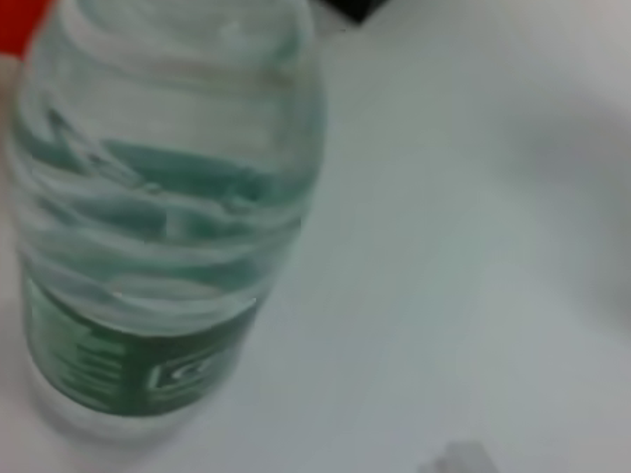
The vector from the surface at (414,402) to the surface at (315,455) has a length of 37 mm.
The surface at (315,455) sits 251 mm from the camera.
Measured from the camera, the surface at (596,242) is 318 mm away.
